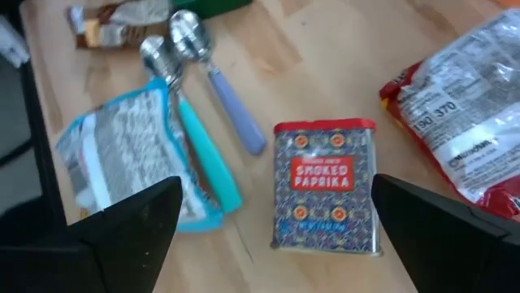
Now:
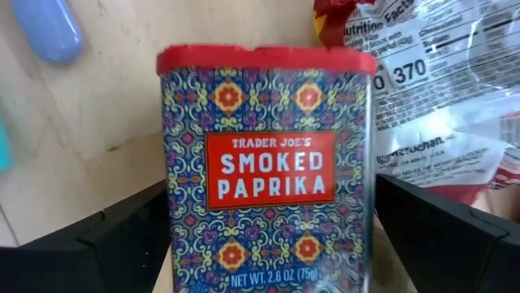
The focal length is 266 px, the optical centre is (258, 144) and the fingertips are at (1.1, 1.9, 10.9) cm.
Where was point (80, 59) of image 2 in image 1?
[264, 150]
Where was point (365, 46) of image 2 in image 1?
[412, 104]
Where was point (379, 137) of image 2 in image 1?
[443, 149]
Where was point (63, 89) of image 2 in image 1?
[258, 166]
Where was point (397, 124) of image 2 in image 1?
[451, 139]
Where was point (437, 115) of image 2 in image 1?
[477, 128]
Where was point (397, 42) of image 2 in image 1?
[431, 97]
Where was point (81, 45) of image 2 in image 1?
[264, 143]
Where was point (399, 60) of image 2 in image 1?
[435, 106]
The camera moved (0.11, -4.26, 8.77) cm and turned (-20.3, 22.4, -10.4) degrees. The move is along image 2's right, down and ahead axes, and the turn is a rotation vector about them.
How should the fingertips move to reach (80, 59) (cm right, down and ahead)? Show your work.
In image 1: (264, 150)
Lens distortion: small
Without the rotation = (264, 150) rotated by (20.3, -22.4, 10.4) degrees = (160, 39)
Shift in x = 160 - 80 = 80 px
Pixels from centre = 160 - 258 = -98 px
Depth = (focal length · move right - pixels from centre · move ahead) / shift = (266 · 0.11 - (-98) · 8.77) / 80 = (29.26 - (-859.46)) / 80 = 888.72 / 80 = 11.1 cm
Right of the camera ≈ -7.6 cm
Down from the camera ≈ -3.6 cm
From the fingertips = (right, down, depth) - fingertips = (-7.6, -3.6, 11.1) - (1.1, 1.9, 10.9) = (-8.7, -5.5, 0.2) cm
Would closing now pinch that exact spot? no
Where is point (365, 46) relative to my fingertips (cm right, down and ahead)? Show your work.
In image 1: (412, 104)
Lens distortion: small
Without the rotation = (412, 104) rotated by (20.3, -22.4, 10.4) degrees = (314, 30)
Shift in x = 314 - 365 = -51 px
Pixels from centre = 314 - 258 = 56 px
Depth = (focal length · move right - pixels from centre · move ahead) / shift = (266 · 0.11 - 56 · 8.77) / (-51) = (29.26 - 491.12) / (-51) = -461.86 / (-51) = 9.1 cm
Right of the camera = (x - centre x) · depth / focal length = (365 - 258) · 9.1 / 266 = 3.7 cm
Down from the camera = (y - centre y) · depth / focal length = (46 - 144) · 9.1 / 266 = -3.4 cm
From the fingertips = (right, down, depth) - fingertips = (3.7, -3.4, 9.1) - (1.1, 1.9, 10.9) = (2.6, -5.3, -1.8) cm
Would closing now pinch that exact spot? no
